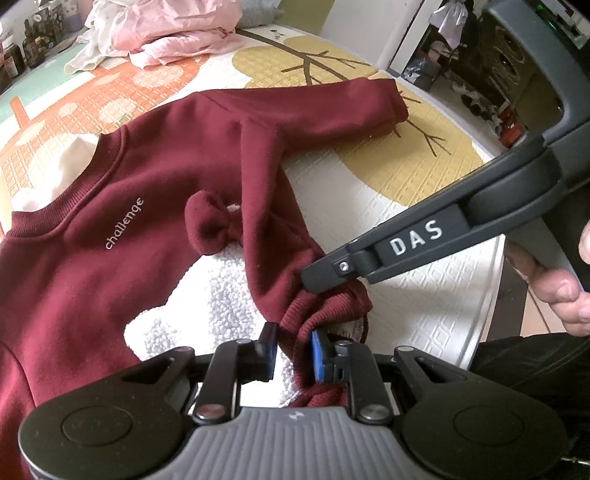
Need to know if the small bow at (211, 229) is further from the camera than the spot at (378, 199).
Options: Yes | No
No
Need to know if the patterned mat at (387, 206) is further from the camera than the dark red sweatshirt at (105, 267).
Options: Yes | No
Yes
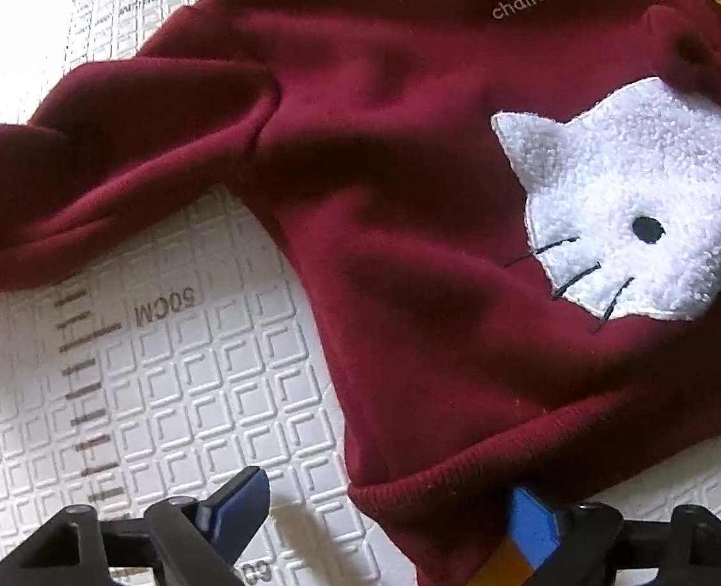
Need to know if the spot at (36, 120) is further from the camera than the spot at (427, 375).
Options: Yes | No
Yes
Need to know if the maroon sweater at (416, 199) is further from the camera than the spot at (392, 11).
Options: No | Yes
No
